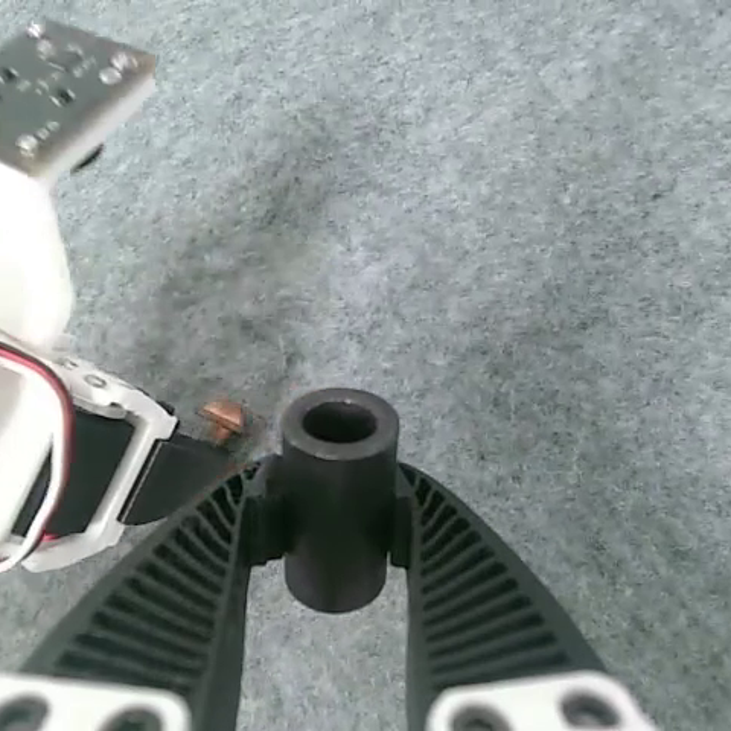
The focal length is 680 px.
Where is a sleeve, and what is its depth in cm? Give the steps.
Pixel: (335, 489)
Edges: (263, 498), (395, 503)
Apparent size = sqrt((395 - 263)^2 + (503 - 498)^2) = 132 px
Actual size: about 2.2 cm
Distance from the camera = focal length * actual size / apparent size = 680 * 2.2 / 132 = 11.3 cm
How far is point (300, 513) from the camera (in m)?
0.113
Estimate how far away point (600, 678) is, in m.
0.079
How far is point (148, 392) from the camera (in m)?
0.276
